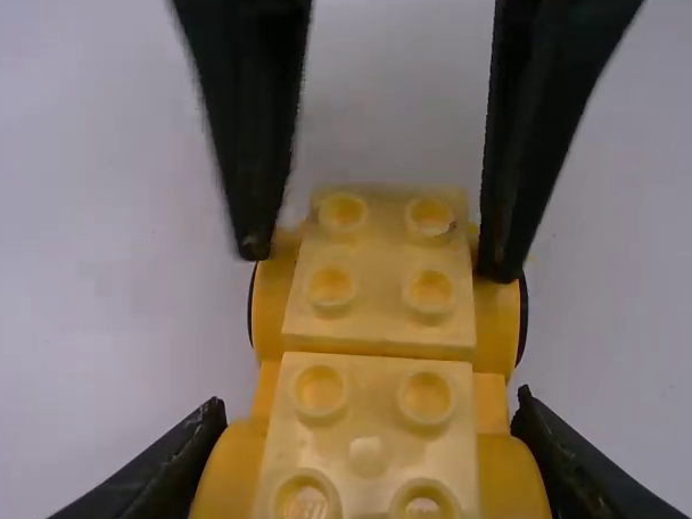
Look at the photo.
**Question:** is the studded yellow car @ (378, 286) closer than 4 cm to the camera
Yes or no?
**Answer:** no

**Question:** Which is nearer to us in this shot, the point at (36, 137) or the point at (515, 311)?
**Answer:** the point at (515, 311)

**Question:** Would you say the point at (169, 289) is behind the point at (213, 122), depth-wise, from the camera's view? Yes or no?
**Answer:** yes

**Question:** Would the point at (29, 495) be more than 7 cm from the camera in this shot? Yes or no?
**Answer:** yes

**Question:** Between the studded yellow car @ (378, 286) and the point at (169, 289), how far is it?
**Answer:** 7.8 cm

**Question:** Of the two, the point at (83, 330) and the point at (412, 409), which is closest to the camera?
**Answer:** the point at (412, 409)

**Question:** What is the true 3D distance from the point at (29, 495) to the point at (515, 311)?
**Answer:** 11.6 cm

